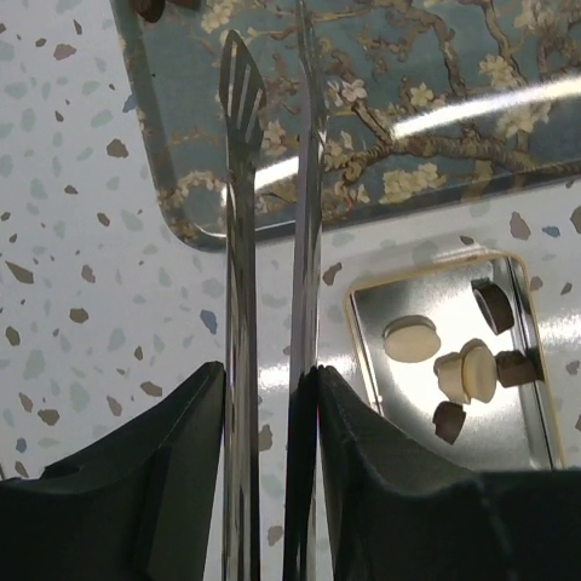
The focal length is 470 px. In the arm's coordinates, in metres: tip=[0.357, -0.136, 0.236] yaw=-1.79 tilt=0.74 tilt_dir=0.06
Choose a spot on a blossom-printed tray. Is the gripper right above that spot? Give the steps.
Blossom-printed tray: at (518, 90)
Where the gripper would land: (349, 288)
Offset right in the picture ≈ 0.109 m
Offset up in the picture ≈ 0.137 m
Picture right, in the arm's axes = (cos(yaw), sin(yaw)) = (cos(-1.79), sin(-1.79)) = (-0.217, -0.976)
Picture up, in the arm's axes = (-sin(yaw), cos(yaw)) = (0.976, -0.217)
Move = offset right · picture right + offset up · picture up = 0.109 · (-0.217, -0.976) + 0.137 · (0.976, -0.217) = (0.110, -0.136) m
Target = tip + move = (0.357, -0.136) + (0.110, -0.136) = (0.467, -0.272) m
Distance to move = √(0.110² + (-0.136)²) = 0.175 m
Lined up (within 0.02 m)? 0.175 ≥ 0.02, so no
